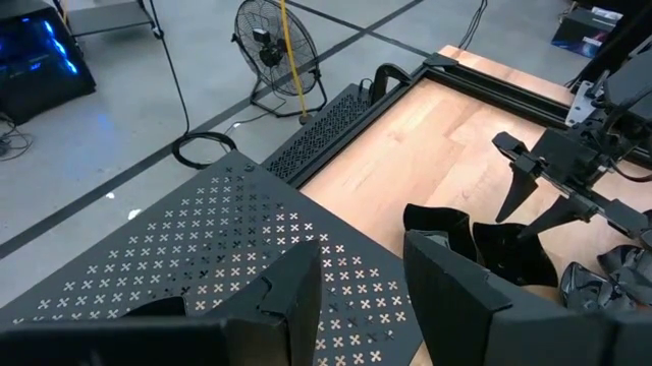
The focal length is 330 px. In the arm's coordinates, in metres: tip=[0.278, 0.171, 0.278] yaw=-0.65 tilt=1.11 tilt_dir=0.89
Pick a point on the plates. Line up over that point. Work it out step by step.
Plates: at (489, 249)
Spot straight below the gripper: (331, 361)
Gap right in the image ≈ 0.215 m
Gap up in the image ≈ 0.173 m
Image right, in the arm's axes = (cos(yaw), sin(yaw)) = (cos(-0.65), sin(-0.65)) = (0.796, -0.605)
Image up, in the arm's axes = (-sin(yaw), cos(yaw)) = (0.605, 0.796)
Move = gap right × image right + gap up × image up = 0.215 × (0.796, -0.605) + 0.173 × (0.605, 0.796) = (0.276, 0.008) m
New position = tip + move = (0.278, 0.171) + (0.276, 0.008) = (0.554, 0.179) m
Distance to move = √(0.276² + 0.008²) = 0.276 m
Lined up before moving (within 0.02 m)? 0.276 ≥ 0.02, so no
